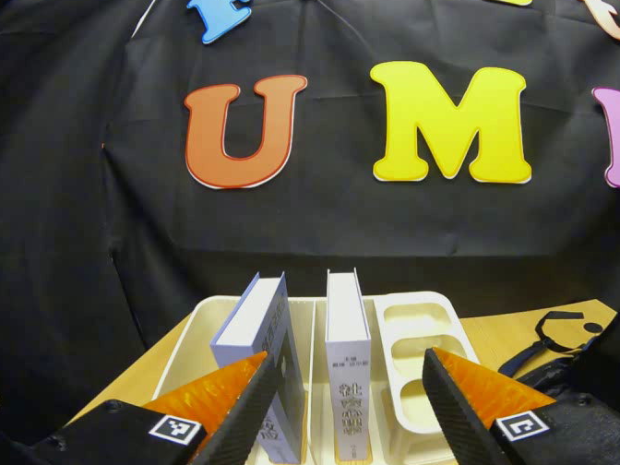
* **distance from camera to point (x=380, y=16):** 48 centimeters
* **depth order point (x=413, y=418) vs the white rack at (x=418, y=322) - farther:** the white rack at (x=418, y=322)
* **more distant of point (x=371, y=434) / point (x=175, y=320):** point (x=175, y=320)
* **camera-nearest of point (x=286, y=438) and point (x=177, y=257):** point (x=286, y=438)
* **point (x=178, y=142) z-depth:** 61 centimeters
